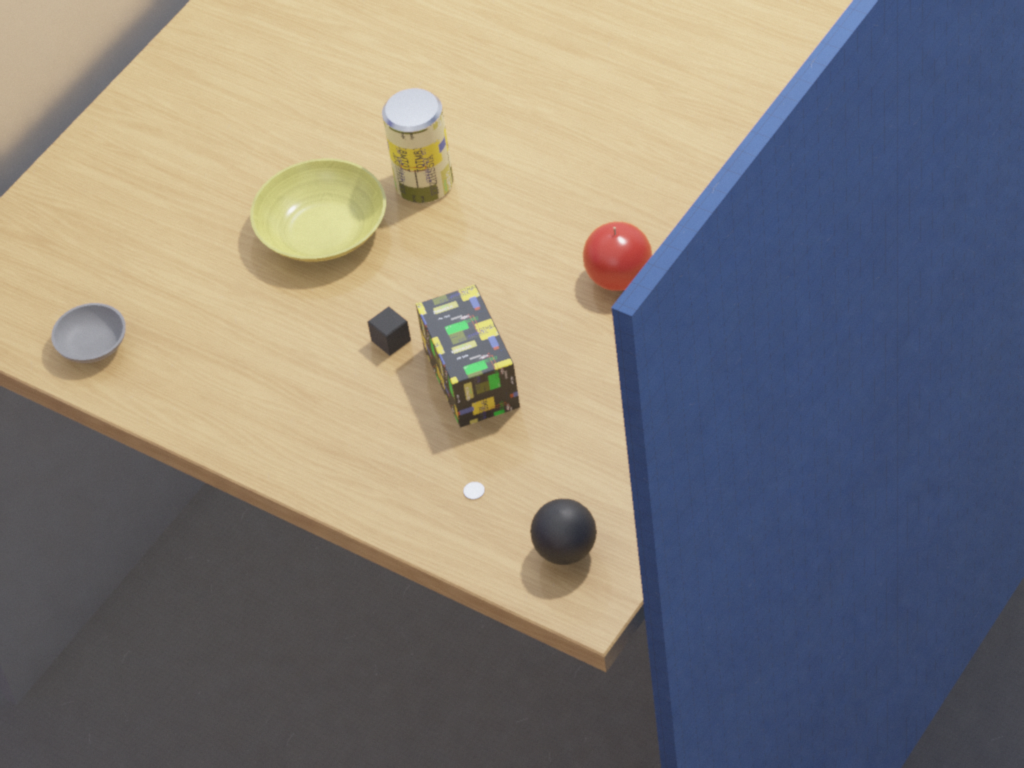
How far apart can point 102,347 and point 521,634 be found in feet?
2.867

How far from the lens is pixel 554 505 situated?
303.4 centimetres

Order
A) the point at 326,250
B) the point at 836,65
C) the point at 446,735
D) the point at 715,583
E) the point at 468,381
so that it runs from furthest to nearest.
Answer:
the point at 446,735, the point at 326,250, the point at 468,381, the point at 715,583, the point at 836,65

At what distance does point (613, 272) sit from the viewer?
324.9 cm

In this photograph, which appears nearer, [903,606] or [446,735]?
[903,606]

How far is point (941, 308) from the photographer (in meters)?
3.227

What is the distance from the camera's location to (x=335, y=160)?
134.31 inches

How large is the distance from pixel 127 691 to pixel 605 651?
114.1cm

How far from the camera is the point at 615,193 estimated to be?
3.388m

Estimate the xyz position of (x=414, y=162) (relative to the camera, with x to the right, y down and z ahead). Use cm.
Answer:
(-10.7, -24.3, 335.1)

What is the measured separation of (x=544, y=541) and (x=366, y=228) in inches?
20.32

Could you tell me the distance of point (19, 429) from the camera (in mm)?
3730

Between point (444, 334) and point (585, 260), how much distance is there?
0.190 meters

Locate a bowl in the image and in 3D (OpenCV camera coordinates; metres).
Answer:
(89, 332), at (-0.460, -0.056, 3.325)

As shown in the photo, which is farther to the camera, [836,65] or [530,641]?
[530,641]

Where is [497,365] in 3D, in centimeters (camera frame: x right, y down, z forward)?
(-1.5, -1.9, 314.8)

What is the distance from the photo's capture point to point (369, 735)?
3.881 meters

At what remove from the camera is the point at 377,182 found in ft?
11.100

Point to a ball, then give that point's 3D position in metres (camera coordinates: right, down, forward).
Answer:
[563, 531], at (0.051, 0.146, 3.018)
